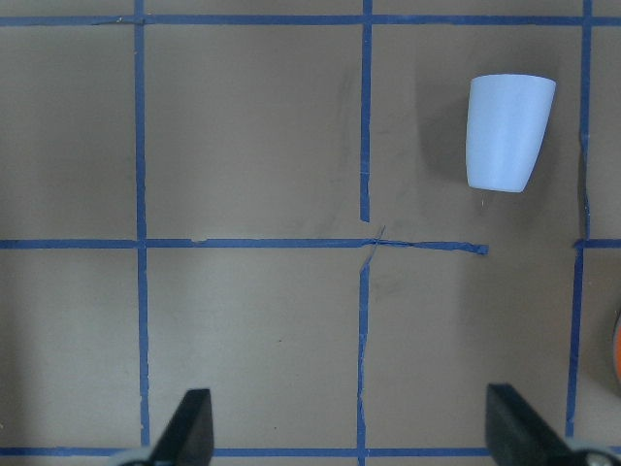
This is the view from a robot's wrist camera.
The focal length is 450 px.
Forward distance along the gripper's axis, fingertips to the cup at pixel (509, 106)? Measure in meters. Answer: 0.286
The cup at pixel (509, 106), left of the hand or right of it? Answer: right
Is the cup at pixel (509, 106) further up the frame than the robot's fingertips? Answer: yes
